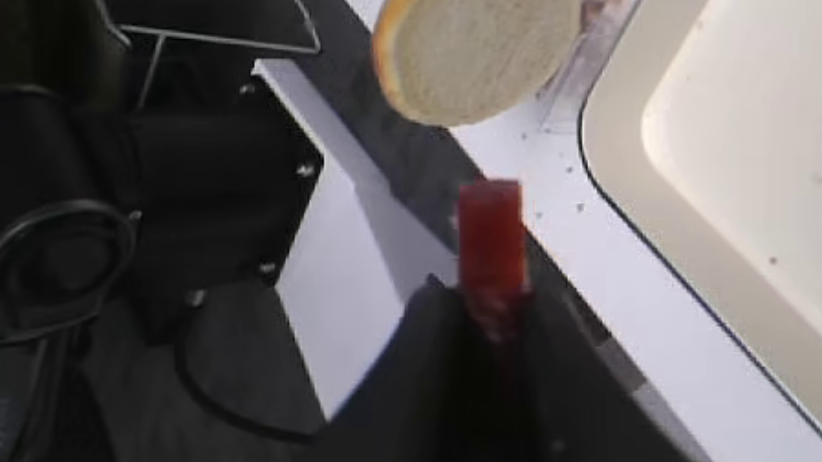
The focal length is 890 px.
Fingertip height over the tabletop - 19 cm
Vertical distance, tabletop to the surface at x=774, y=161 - 0 cm
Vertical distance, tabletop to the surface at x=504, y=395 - 20 cm
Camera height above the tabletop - 27 cm
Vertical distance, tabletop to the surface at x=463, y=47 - 6 cm
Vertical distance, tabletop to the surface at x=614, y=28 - 3 cm
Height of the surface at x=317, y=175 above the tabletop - 3 cm
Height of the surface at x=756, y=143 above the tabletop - 0 cm
